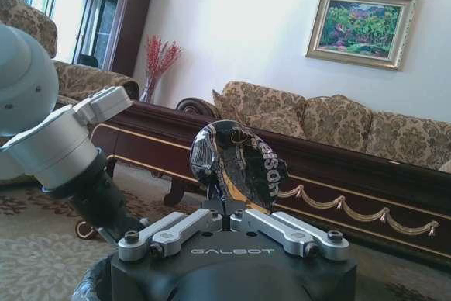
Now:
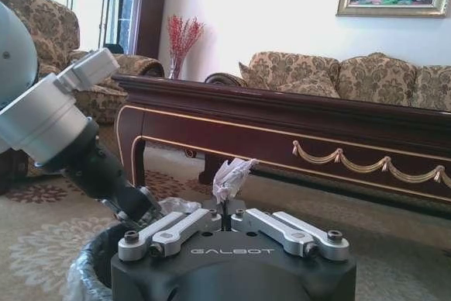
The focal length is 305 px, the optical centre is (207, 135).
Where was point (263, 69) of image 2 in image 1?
[234, 98]
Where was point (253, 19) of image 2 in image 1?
[230, 50]
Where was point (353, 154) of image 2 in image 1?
[313, 191]
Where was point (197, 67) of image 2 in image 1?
[172, 87]
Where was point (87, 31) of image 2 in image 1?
[64, 41]
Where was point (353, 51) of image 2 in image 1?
[318, 90]
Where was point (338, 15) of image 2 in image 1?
[307, 55]
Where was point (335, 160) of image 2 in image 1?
[296, 195]
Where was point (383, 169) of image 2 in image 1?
[338, 207]
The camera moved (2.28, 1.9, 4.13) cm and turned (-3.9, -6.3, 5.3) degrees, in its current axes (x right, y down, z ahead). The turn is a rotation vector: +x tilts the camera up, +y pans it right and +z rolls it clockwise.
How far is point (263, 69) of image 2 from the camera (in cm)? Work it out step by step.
Same point in image 1: (234, 98)
Lens distortion: small
With the camera's turn undone = (234, 98) rotated by (3.9, 6.3, -5.3) degrees = (264, 72)
Parallax in y = 72 − 69 = 3 px, too small to triangulate
Depth ≈ 261.1 cm
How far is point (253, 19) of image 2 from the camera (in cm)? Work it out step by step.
Same point in image 1: (230, 50)
Lens distortion: small
With the camera's turn undone = (230, 50) rotated by (3.9, 6.3, -5.3) degrees = (256, 22)
Parallax in x = 256 − 253 = 3 px, too small to triangulate
Depth ≈ 295.1 cm
